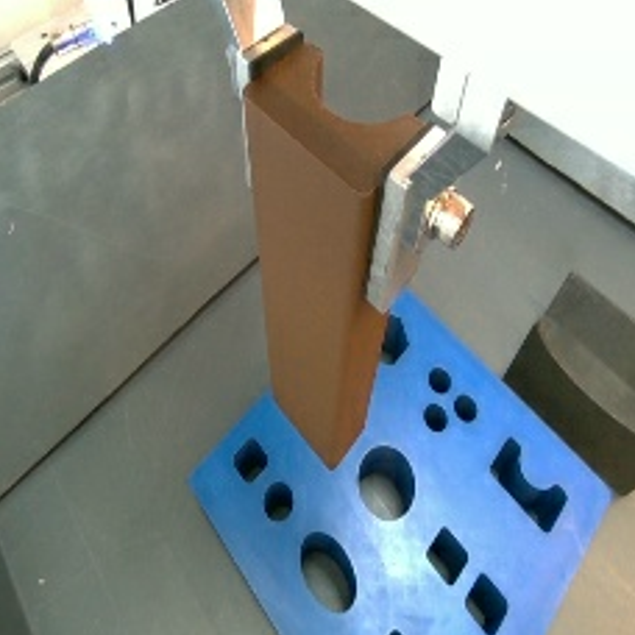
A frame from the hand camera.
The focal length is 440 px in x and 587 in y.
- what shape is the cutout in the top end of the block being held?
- it's a rounded, curved notch.
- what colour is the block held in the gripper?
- brown
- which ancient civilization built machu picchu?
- the inca built machu picchu.
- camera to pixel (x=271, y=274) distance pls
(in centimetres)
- Its depth is about 16.7cm.
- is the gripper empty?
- no, it's holding a block.
